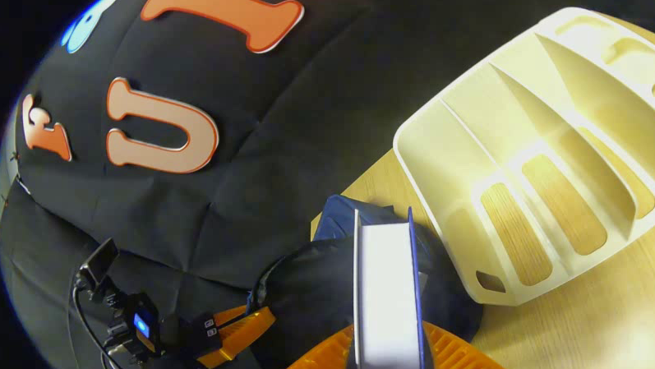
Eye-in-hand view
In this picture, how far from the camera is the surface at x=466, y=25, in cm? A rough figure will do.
35

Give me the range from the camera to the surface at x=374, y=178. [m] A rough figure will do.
0.64

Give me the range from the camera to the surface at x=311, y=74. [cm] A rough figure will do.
43

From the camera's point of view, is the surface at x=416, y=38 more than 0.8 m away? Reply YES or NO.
NO

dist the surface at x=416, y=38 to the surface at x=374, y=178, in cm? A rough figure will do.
38

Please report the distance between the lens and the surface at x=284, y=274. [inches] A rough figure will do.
10

